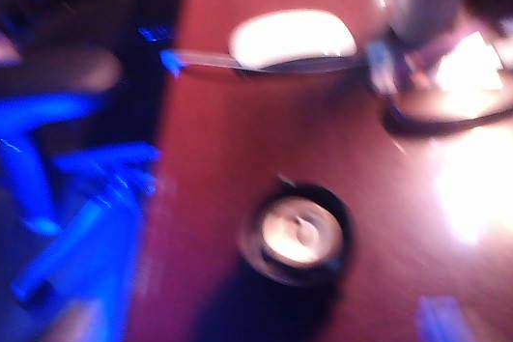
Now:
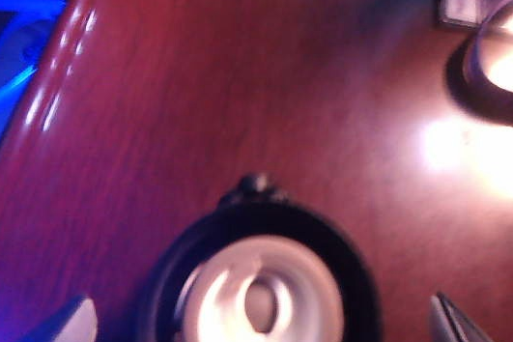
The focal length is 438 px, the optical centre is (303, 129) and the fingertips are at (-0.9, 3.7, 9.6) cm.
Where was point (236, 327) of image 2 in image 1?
[293, 242]
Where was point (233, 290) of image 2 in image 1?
[288, 226]
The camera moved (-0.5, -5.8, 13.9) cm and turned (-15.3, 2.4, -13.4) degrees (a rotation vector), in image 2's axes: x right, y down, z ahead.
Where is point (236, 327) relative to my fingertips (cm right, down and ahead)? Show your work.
Same point in image 1: (293, 242)
Lens distortion: small
With the camera's turn undone = (293, 242) rotated by (15.3, -2.4, 13.4) degrees = (263, 116)
Disparity in y = 116 - 327 = -211 px
Pixels from centre = 116 - 129 = -13 px
Depth = (focal length × move down - pixels from centre × move ahead) / disparity = (438 × (-5.8) - (-13) × 13.9) / (-211) = (-2540.4 - (-180.7)) / (-211) = -2359.7 / (-211) = 11.2 cm
Right of the camera = (x - centre x) × depth / focal length = (236 - 303) × 11.2 / 438 = -1.7 cm
Down from the camera = (y - centre y) × depth / focal length = (327 - 129) × 11.2 / 438 = 5.1 cm
From the fingertips = (right, down, depth) - fingertips = (-1.7, 5.1, 11.2) - (-0.9, 3.7, 9.6) = (-0.8, 1.4, 1.6) cm
Is that point where the fingertips would close? no
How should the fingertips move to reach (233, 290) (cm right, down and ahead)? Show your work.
Same point in image 1: (288, 226)
Lens distortion: small
With the camera's turn undone = (288, 226) rotated by (15.3, -2.4, 13.4) degrees = (262, 101)
Disparity in y = 101 - 290 = -189 px
Pixels from centre = 101 - 129 = -28 px
Depth = (focal length × move down - pixels from centre × move ahead) / disparity = (438 × (-5.8) - (-28) × 13.9) / (-189) = (-2540.4 - (-389.2)) / (-189) = -2151.2 / (-189) = 11.4 cm
Right of the camera = (x - centre x) × depth / focal length = (233 - 303) × 11.4 / 438 = -1.8 cm
Down from the camera = (y - centre y) × depth / focal length = (290 - 129) × 11.4 / 438 = 4.2 cm
From the fingertips = (right, down, depth) - fingertips = (-1.8, 4.2, 11.4) - (-0.9, 3.7, 9.6) = (-0.9, 0.5, 1.8) cm
Is that point where the fingertips would close? maybe
